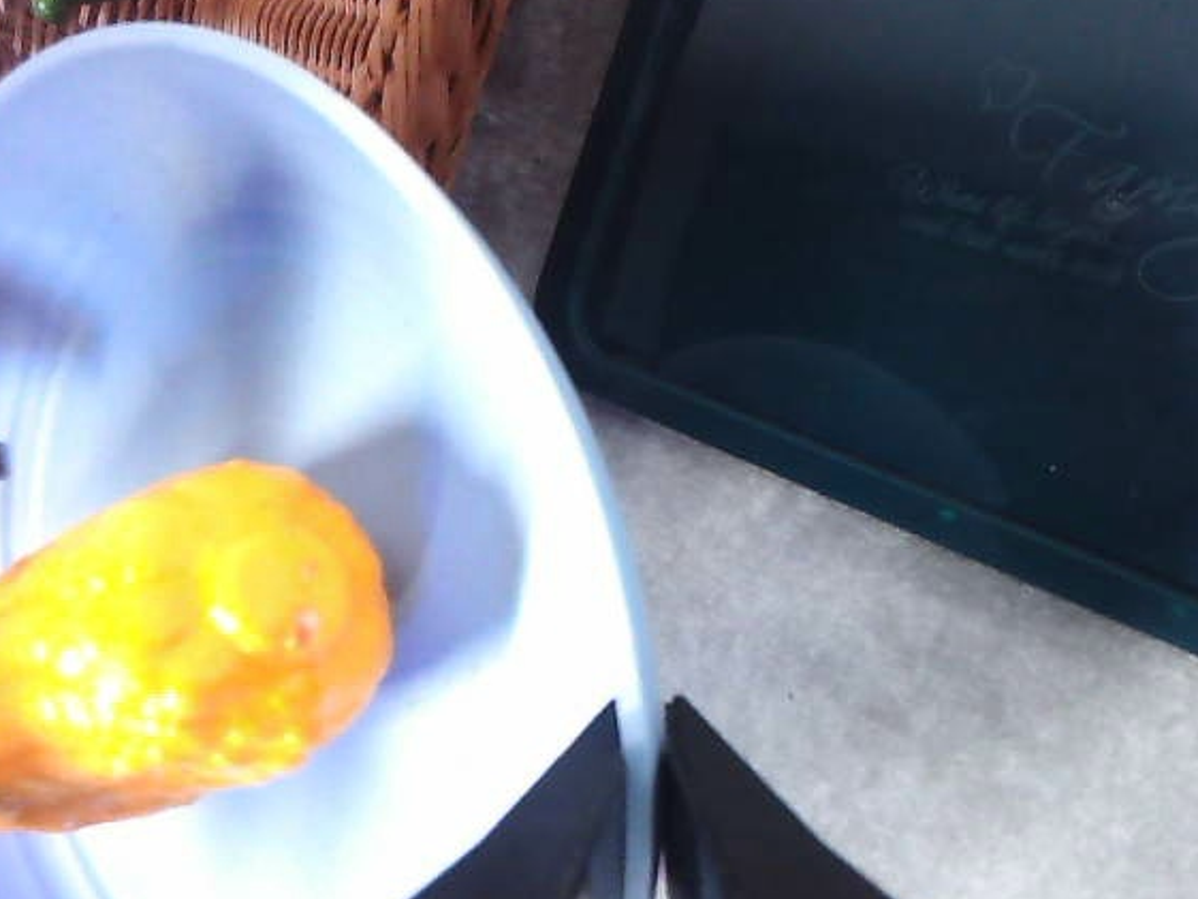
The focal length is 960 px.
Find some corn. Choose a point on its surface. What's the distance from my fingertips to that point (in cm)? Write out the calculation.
Where the fingertips would meet: at (650, 725), depth ≈ 12.3 cm
Corn: at (156, 648), depth ≈ 11.3 cm
Ahead = object depth - fingertip depth = 11.3 - 12.3 = -1.0 cm
Right of the fingertips ≈ -5.7 cm
Down from the fingertips ≈ -1.2 cm
Straight-line distance = √(ahead² + right² + down²) = √((-1.0)² + (-5.7)² + (-1.2)²) = 5.9 cm
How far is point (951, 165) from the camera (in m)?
0.22
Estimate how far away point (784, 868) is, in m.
0.08
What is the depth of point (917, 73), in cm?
22.5
